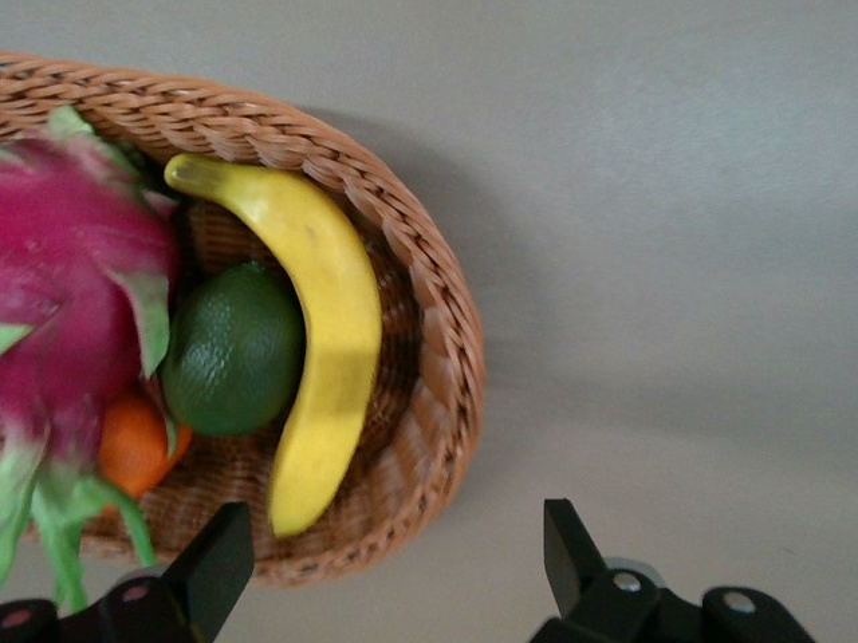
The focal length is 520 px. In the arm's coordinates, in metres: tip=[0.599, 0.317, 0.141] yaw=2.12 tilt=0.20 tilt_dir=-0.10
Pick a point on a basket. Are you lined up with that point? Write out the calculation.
Basket: pixel (421, 432)
Going straight down, the gripper lands at: (428, 404)
Gap right in the picture ≈ -0.005 m
Gap up in the picture ≈ -0.017 m
Picture right, in the arm's axes = (cos(yaw), sin(yaw)) = (cos(2.12), sin(2.12)) = (-0.522, 0.853)
Picture up, in the arm's axes = (-sin(yaw), cos(yaw)) = (-0.853, -0.522)
Move = gap right × picture right + gap up × picture up = -0.005 × (-0.522, 0.853) + (-0.017) × (-0.853, -0.522) = (0.017, 0.005) m
Goal = tip + move = (0.599, 0.317) + (0.017, 0.005) = (0.616, 0.322) m
Length of the move = √(0.017² + 0.005²) = 0.018 m
Lined up (within 0.02 m)? 0.018 < 0.02, so yes
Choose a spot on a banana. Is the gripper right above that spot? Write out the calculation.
Banana: pixel (290, 213)
Going straight down, the gripper lands at: (428, 404)
Gap right in the picture ≈ -0.055 m
Gap up in the picture ≈ 0.088 m
Picture right, in the arm's axes = (cos(yaw), sin(yaw)) = (cos(2.12), sin(2.12)) = (-0.522, 0.853)
Picture up, in the arm's axes = (-sin(yaw), cos(yaw)) = (-0.853, -0.522)
Move = gap right × picture right + gap up × picture up = -0.055 × (-0.522, 0.853) + 0.088 × (-0.853, -0.522) = (-0.046, -0.093) m
Goal = tip + move = (0.599, 0.317) + (-0.046, -0.093) = (0.553, 0.224) m
Length of the move = √((-0.046)² + (-0.093)²) = 0.104 m
Lined up (within 0.02 m)? 0.104 ≥ 0.02, so no
